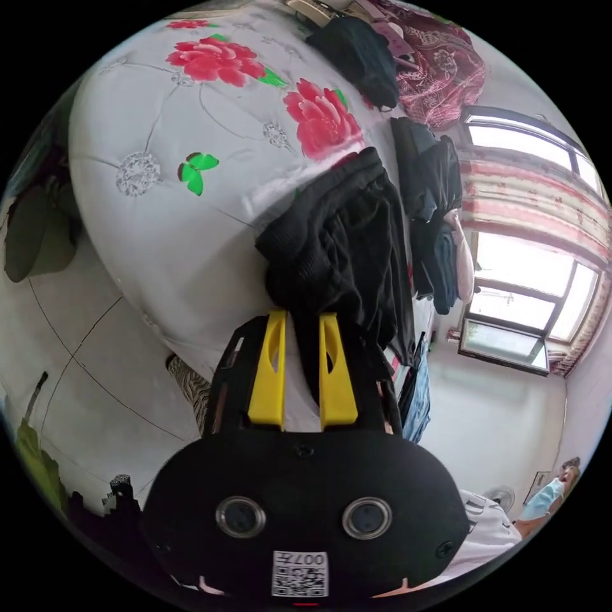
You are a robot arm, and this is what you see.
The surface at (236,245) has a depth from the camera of 0.126 meters.
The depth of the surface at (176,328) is 0.110 meters.
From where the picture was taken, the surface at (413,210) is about 0.412 meters away.
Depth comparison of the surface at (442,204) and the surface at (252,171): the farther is the surface at (442,204).
